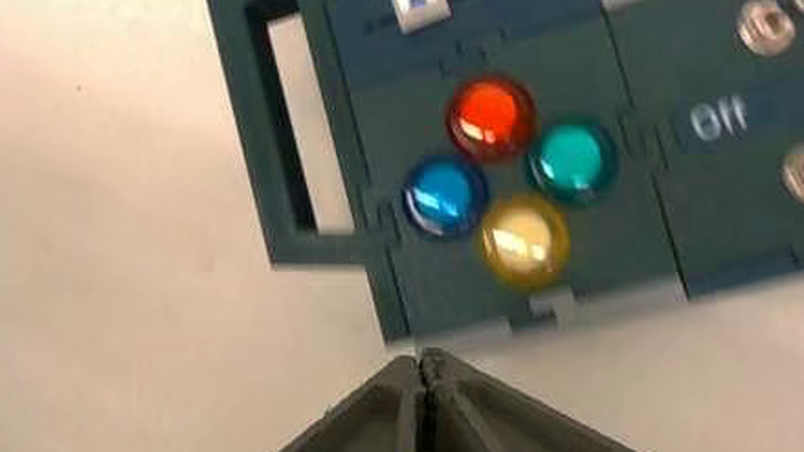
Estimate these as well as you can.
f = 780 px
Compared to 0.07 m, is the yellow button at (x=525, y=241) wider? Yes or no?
no
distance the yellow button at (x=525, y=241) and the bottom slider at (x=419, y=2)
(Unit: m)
Just about 0.094 m.
